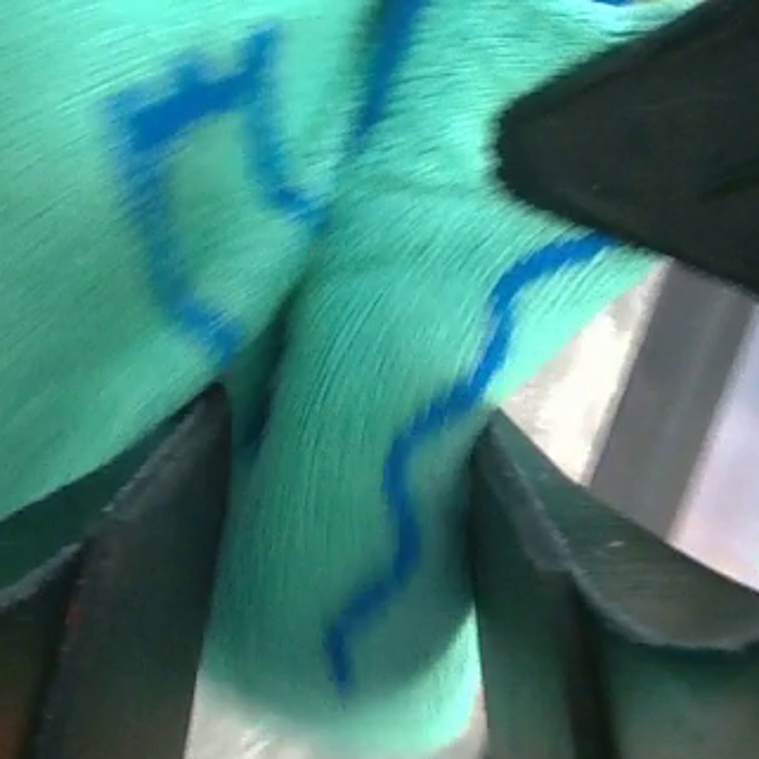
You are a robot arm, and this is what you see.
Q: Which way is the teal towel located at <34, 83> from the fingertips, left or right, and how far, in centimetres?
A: left: 3.4 centimetres
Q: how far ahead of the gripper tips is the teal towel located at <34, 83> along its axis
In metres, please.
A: around 0.005 metres
